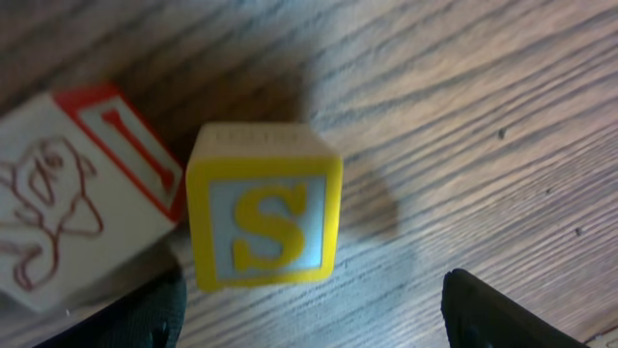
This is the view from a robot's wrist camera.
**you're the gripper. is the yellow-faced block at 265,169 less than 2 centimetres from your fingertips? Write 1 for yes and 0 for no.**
0

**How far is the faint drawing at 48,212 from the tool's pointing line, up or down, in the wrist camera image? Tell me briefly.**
Offset is 4.3 centimetres up.

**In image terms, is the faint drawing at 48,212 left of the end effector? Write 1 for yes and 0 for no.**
1

